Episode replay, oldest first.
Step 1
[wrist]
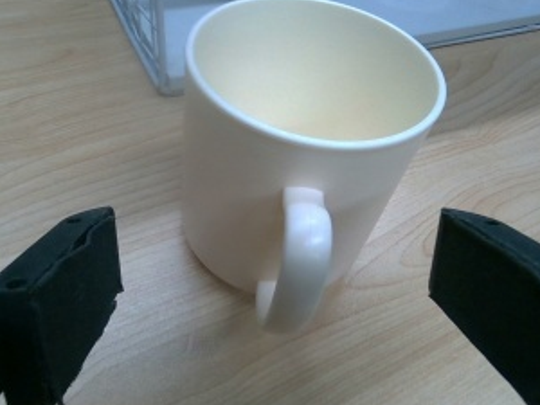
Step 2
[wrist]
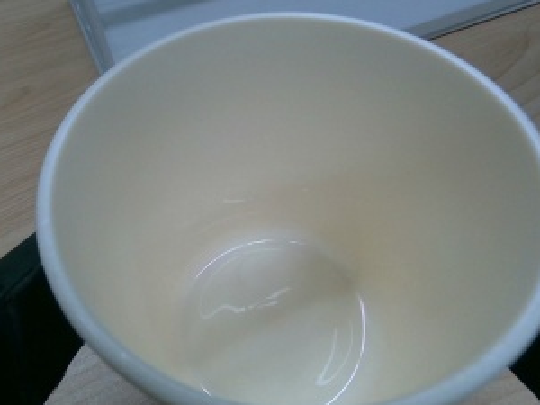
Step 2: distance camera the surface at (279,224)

In camera coordinates, the surface at (279,224) has a depth of 5.3 in.

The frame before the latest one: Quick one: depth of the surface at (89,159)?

Measured from the camera, the surface at (89,159) is 7.9 in away.

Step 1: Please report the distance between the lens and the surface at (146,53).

The z-distance from the camera to the surface at (146,53) is 10.0 in.

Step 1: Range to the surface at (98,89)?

Seen from the camera, the surface at (98,89) lies at a depth of 9.3 in.

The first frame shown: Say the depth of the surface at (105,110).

Judging by eye, the surface at (105,110) is 8.9 in from the camera.

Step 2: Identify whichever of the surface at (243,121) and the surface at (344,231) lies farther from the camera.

Of the surface at (243,121) and the surface at (344,231), the more distant from the viewpoint is the surface at (344,231).

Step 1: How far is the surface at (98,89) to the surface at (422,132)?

The distance from the surface at (98,89) to the surface at (422,132) is 7.9 in.

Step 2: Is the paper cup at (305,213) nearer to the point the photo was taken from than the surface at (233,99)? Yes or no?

No.

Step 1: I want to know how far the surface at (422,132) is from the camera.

The surface at (422,132) appears at a camera distance of 4.4 in.

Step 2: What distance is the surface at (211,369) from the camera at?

The surface at (211,369) sits 4.4 in from the camera.

